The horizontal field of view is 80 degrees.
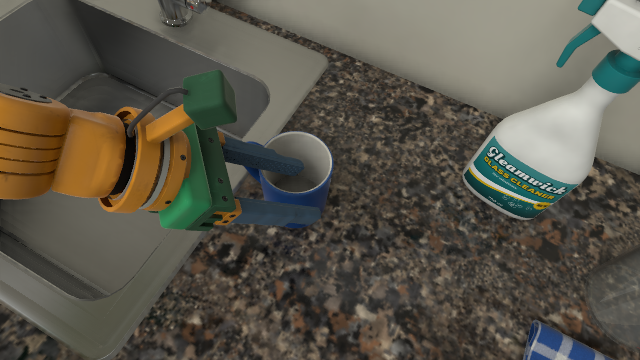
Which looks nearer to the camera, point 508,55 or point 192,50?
point 508,55

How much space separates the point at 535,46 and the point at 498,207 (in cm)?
20.3

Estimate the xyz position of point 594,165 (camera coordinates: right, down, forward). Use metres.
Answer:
(0.389, -0.021, 0.537)

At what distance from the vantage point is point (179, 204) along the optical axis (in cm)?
25.1

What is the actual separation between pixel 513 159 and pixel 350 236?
0.20 meters

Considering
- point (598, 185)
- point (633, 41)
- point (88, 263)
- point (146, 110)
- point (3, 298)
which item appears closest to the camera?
point (146, 110)

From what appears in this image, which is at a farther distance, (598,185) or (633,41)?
(598,185)

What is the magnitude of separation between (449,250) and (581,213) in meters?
0.19

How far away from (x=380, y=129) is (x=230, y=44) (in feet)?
0.92

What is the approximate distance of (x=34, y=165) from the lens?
0.651 ft

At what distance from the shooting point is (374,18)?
54.3cm

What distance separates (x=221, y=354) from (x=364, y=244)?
0.648ft

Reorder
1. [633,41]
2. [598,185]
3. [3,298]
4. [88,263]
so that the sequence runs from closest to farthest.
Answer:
[633,41] < [3,298] < [598,185] < [88,263]

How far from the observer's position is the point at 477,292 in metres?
0.44

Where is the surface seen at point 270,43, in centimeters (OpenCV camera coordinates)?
(-8.1, -22.2, 61.7)

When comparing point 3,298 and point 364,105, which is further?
point 364,105

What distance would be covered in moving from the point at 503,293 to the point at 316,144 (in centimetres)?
27.6

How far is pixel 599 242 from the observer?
47.8 cm

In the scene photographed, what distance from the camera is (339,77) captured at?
1.942 feet

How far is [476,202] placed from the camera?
0.50 m

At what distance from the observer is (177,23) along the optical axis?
61.8cm

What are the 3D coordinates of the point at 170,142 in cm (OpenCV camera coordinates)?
(-9.8, -2.4, 24.8)

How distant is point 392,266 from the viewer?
0.45 meters
